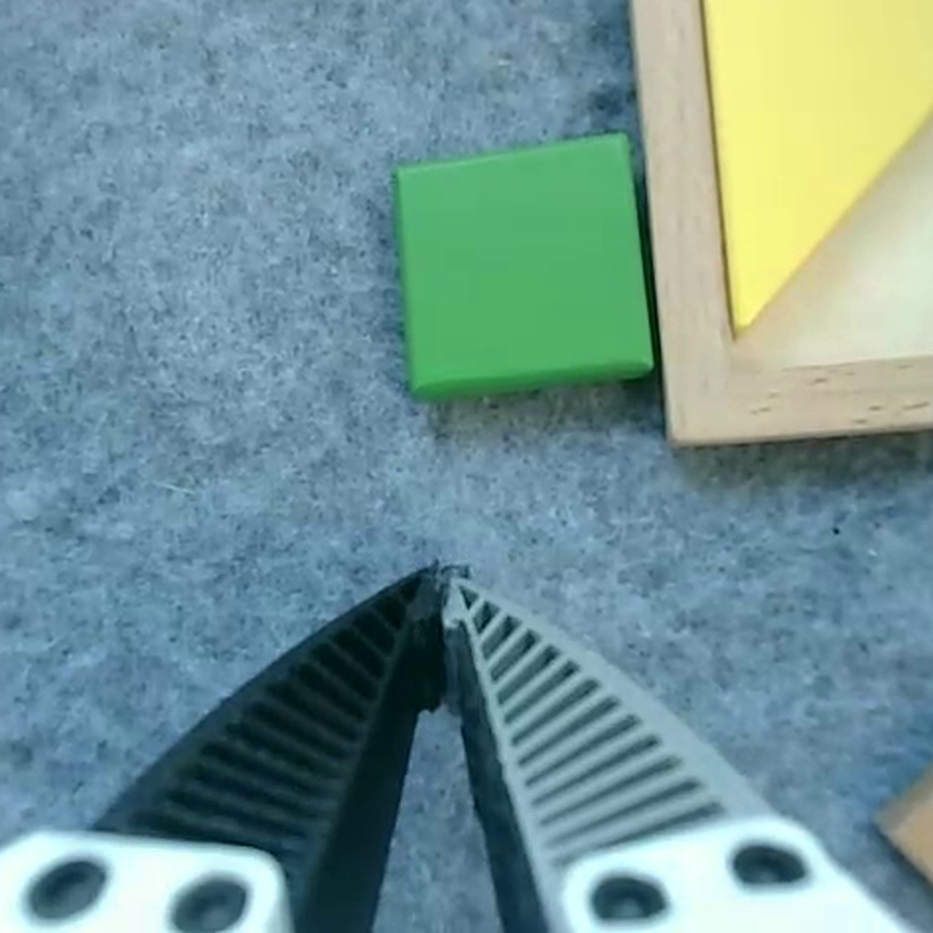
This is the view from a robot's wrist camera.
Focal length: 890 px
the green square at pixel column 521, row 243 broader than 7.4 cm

no

